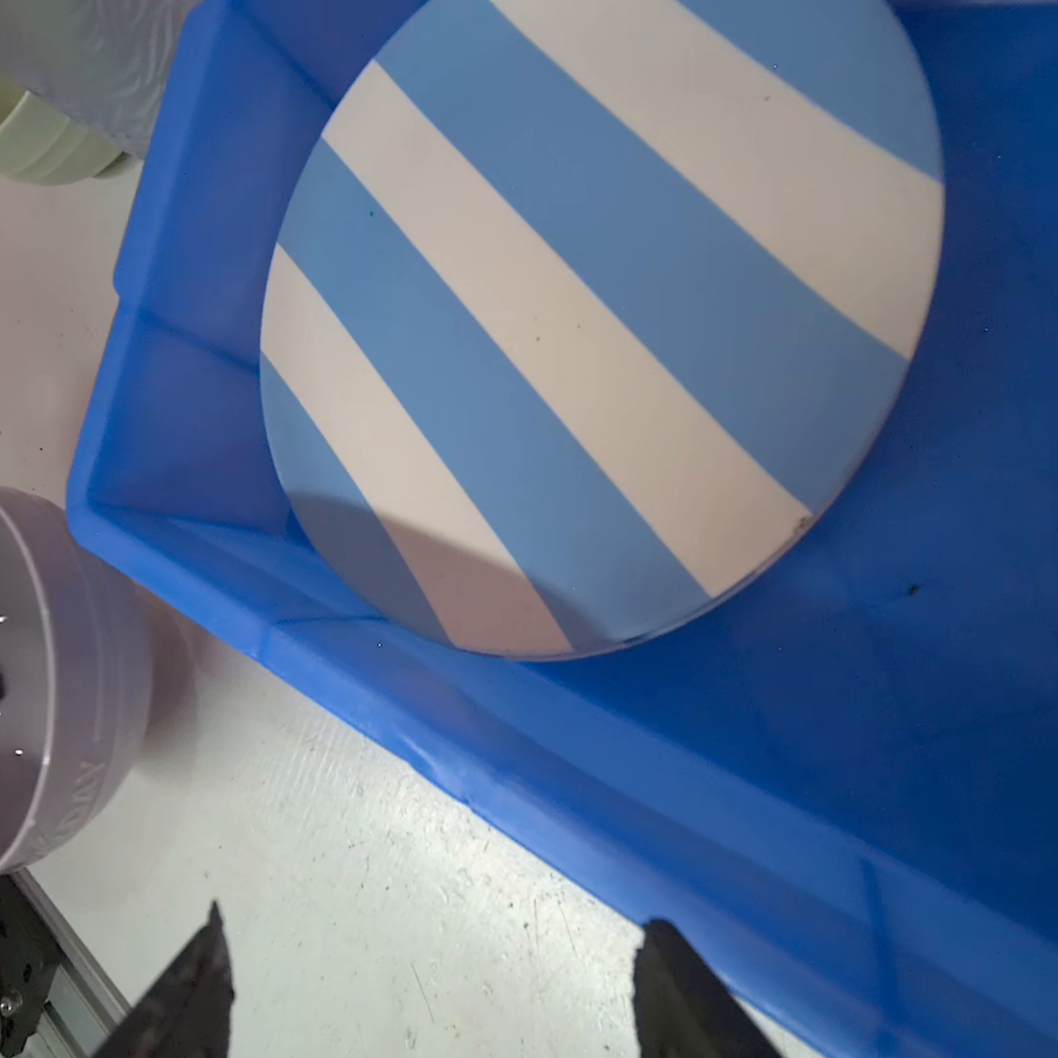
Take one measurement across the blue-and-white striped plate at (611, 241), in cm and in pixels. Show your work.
Real size ≈ 19.9 cm
Edges: (263, 329), (921, 329)
Size in pixels = 921 - 263 = 658 px
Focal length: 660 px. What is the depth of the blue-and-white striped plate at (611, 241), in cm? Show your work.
Distance = focal length · real size / size in pixels = 660 · 19.9 / 658 = 20.0 cm
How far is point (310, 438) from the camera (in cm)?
23.5
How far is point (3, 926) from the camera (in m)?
0.39
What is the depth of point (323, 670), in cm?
16.5
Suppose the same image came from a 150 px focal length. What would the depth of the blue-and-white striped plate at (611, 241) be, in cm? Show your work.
Distance = focal length · real size / size in pixels = 150 · 19.9 / 658 = 4.5 cm
